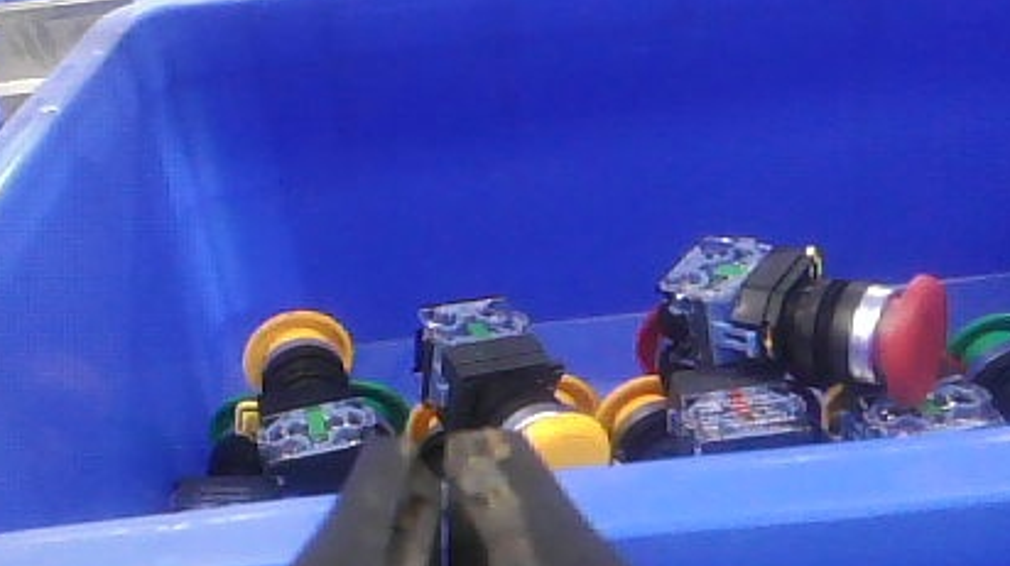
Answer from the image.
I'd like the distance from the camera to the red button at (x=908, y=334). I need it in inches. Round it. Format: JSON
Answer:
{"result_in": 14}
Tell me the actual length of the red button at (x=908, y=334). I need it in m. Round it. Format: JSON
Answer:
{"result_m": 0.04}
